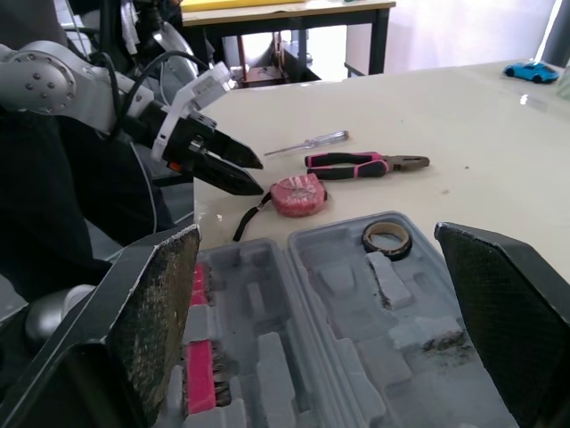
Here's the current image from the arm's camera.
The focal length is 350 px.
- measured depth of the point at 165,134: 13.1 inches
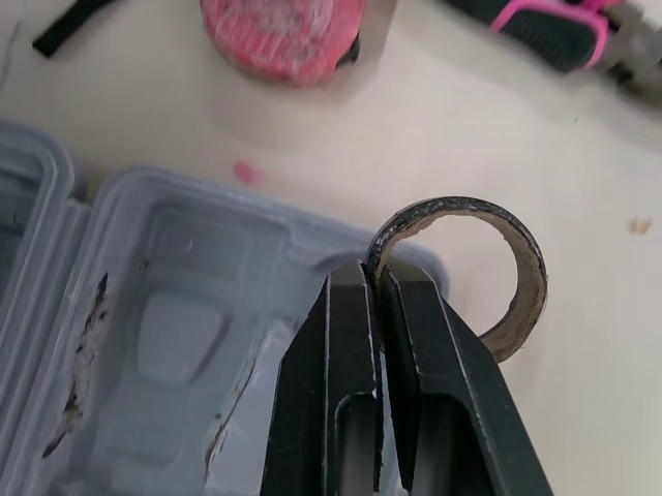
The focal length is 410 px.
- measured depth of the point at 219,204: 5.2 inches
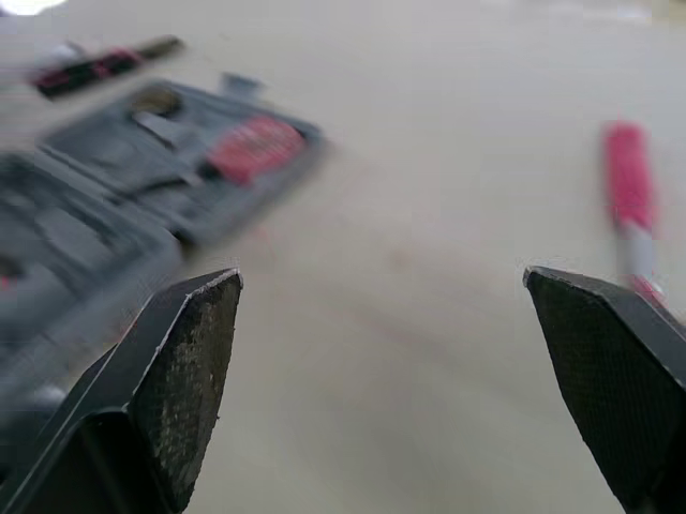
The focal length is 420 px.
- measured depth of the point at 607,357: 2.7 inches
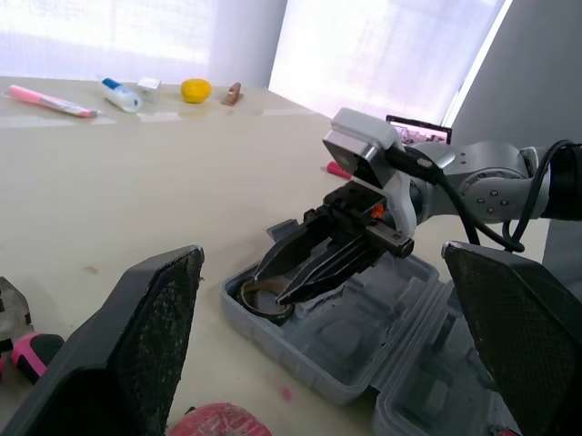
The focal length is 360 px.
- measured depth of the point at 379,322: 10.9 inches
